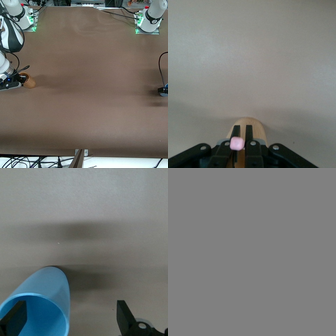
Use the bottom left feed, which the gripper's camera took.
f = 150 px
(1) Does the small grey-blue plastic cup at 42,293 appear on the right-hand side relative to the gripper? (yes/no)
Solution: no
